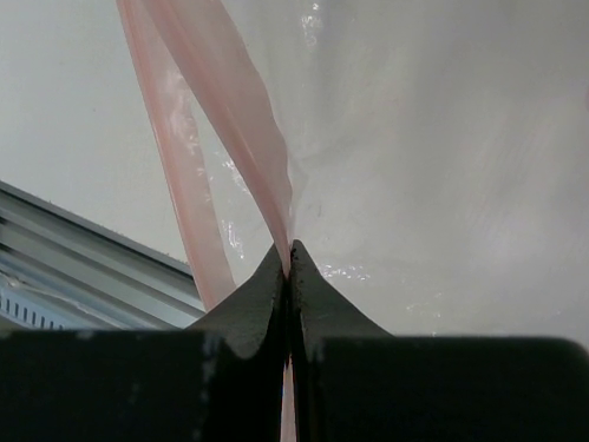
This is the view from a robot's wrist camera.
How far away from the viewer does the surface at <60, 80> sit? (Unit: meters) I'd estimate 0.361 meters.
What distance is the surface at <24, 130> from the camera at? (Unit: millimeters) I'd estimate 387 millimeters.
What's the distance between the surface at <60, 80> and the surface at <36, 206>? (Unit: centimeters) Around 12.2 centimeters.
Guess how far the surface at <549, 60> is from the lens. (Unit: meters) Approximately 0.260 meters.
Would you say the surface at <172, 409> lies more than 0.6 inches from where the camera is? yes
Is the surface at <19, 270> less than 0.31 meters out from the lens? no
